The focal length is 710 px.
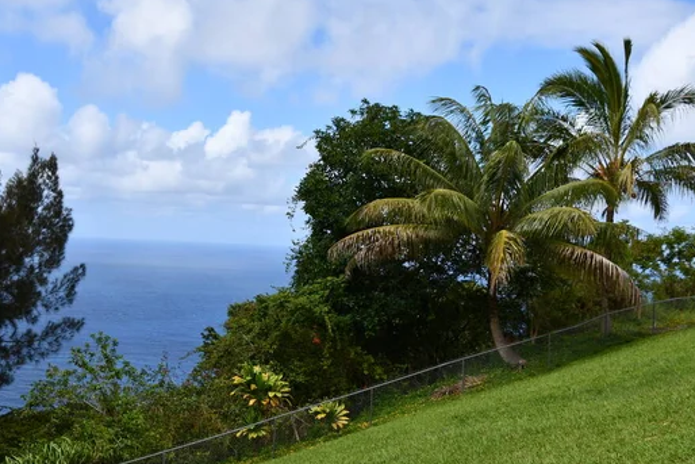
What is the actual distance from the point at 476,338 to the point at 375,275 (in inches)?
162

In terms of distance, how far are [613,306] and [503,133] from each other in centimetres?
777

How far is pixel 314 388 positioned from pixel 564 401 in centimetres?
798

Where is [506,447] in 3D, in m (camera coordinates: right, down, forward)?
(1.95, 2.64, 8.78)

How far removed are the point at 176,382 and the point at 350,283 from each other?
5.28 meters

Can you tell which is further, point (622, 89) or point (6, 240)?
point (6, 240)

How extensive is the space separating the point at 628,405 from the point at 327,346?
9.51m

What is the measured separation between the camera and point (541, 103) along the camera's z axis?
19.8m

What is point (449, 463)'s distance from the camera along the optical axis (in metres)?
8.60

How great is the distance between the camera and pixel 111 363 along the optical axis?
52.4ft

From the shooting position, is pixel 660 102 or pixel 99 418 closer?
pixel 99 418

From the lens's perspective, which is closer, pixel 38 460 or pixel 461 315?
pixel 38 460

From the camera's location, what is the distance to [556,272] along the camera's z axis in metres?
18.0

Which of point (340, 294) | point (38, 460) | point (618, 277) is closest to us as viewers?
point (38, 460)

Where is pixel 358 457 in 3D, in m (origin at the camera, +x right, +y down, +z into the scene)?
(0.17, 3.31, 10.52)

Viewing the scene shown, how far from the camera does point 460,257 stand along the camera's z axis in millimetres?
19270

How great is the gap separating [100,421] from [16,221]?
12.7 meters

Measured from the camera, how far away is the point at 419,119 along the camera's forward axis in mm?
19876

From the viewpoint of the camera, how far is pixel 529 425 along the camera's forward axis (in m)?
9.84

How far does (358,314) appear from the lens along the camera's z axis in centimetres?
1917

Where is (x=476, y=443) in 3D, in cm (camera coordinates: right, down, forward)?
(171, 279, 946)

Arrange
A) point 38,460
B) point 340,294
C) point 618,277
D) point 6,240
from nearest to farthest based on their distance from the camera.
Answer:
point 38,460
point 618,277
point 340,294
point 6,240

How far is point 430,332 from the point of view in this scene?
21392mm
